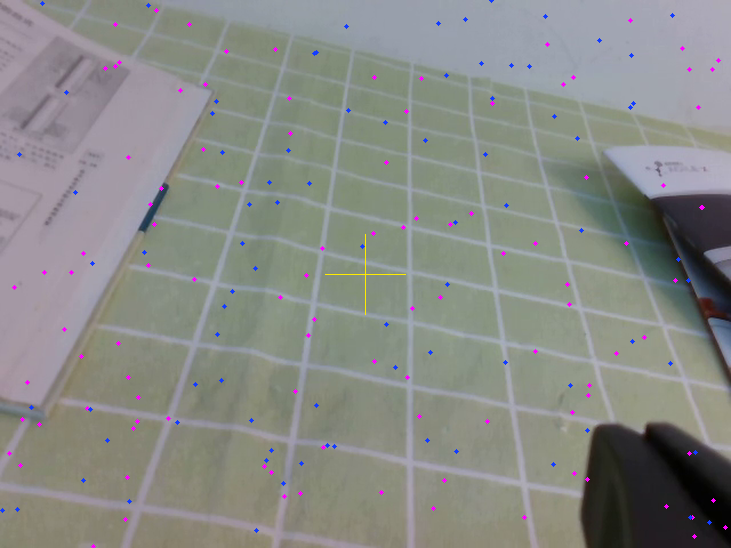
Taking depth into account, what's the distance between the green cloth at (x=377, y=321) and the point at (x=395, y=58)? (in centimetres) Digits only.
29.4
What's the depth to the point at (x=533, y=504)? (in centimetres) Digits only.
30.0
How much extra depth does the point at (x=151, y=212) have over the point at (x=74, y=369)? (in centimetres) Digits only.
7.8
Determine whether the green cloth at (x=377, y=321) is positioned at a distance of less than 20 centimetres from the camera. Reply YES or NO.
NO
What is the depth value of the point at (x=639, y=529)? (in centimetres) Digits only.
8.5
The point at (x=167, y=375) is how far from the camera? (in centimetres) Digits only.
30.0
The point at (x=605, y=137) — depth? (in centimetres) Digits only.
55.8
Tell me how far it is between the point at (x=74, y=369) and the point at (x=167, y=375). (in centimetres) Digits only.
3.7
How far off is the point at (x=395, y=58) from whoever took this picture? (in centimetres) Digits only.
56.5
